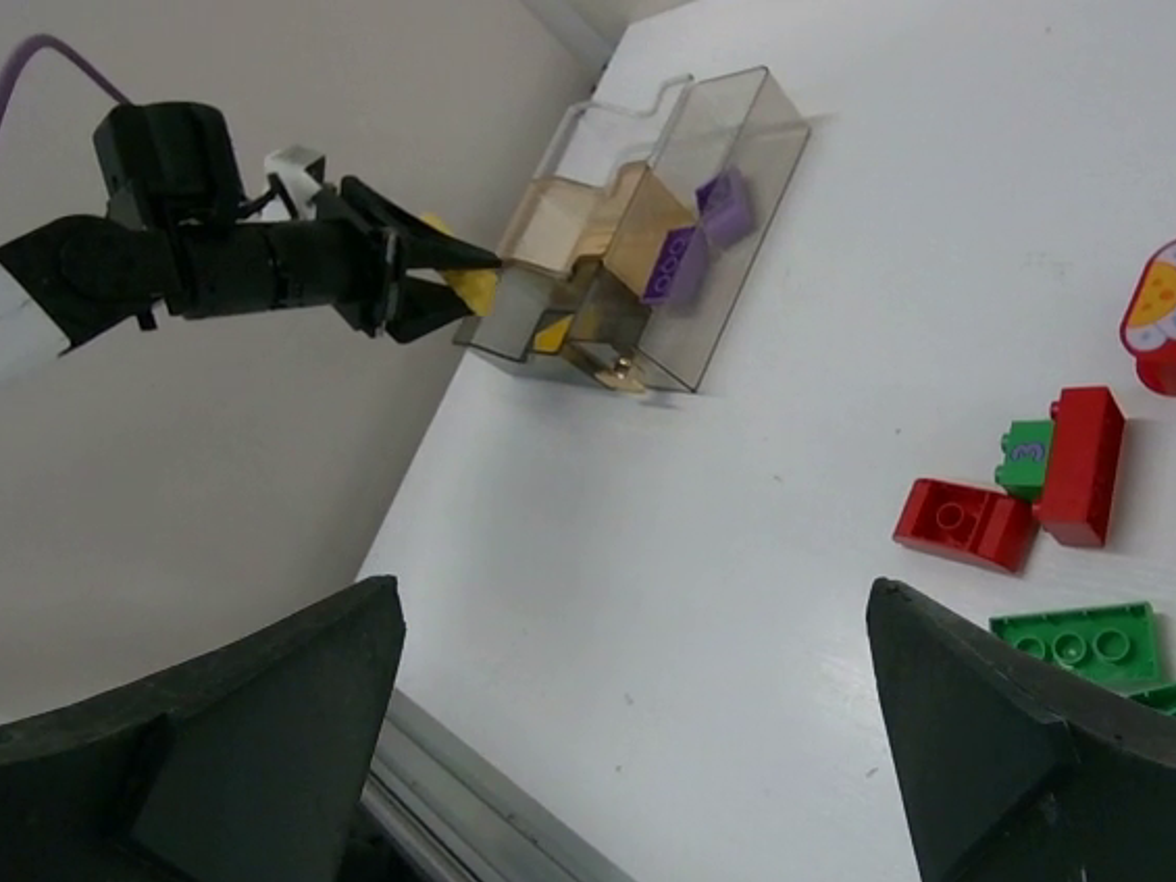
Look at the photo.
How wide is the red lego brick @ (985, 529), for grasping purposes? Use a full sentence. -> Side to side, the width of the red lego brick @ (985, 529) is about 1.4 inches.
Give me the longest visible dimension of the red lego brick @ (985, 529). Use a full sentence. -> Along its longest axis, the red lego brick @ (985, 529) measures 2.3 inches.
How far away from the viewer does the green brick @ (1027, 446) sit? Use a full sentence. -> The camera depth at the green brick @ (1027, 446) is 14.2 inches.
